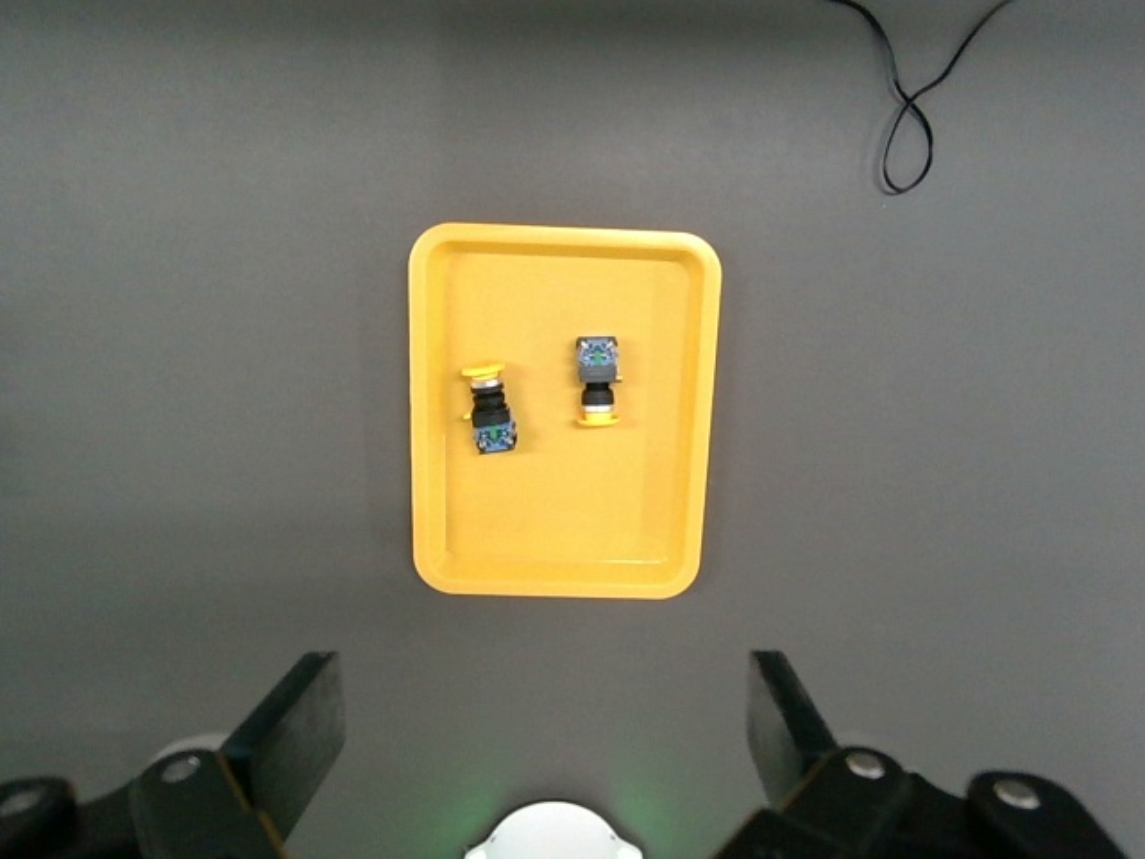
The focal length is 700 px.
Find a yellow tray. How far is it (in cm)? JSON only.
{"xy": [566, 519], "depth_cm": 66.4}
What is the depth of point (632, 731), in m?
0.713
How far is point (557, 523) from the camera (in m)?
0.665
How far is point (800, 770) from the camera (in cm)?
11.3
